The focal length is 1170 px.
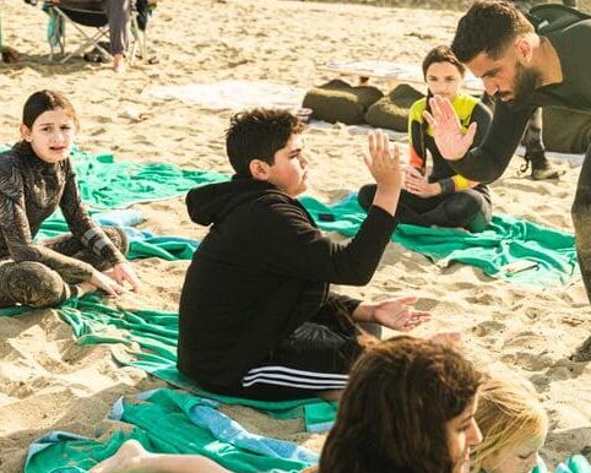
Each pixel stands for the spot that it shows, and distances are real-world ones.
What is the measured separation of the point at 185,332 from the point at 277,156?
0.81 metres

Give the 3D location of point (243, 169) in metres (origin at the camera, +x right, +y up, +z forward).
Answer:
(-0.20, 0.25, 4.54)

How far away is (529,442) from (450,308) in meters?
2.26

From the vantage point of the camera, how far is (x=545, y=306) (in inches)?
224

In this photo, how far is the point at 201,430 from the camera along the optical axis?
14.4 feet

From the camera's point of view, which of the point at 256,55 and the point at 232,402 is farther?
the point at 256,55

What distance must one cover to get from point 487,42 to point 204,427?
181 centimetres

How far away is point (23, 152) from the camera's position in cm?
543

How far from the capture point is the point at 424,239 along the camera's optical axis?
260 inches

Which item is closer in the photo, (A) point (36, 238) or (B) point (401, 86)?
(A) point (36, 238)

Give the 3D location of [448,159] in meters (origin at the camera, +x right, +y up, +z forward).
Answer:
(0.66, 0.33, 5.09)

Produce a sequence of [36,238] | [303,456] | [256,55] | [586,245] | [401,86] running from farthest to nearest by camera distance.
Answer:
[256,55], [401,86], [36,238], [586,245], [303,456]

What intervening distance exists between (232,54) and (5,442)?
865 cm

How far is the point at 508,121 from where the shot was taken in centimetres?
494

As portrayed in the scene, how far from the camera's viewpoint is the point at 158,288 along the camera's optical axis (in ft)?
19.3

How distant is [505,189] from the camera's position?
7725mm

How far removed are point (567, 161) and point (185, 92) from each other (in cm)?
355

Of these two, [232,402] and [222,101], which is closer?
[232,402]

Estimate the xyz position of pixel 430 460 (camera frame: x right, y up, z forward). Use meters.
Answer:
(0.25, -0.42, 2.16)

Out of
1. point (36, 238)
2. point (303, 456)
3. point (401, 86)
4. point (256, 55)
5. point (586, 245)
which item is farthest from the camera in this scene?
point (256, 55)

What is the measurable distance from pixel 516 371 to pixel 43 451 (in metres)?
1.99

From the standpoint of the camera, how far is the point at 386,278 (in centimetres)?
603

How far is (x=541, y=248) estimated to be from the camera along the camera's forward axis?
6.47m
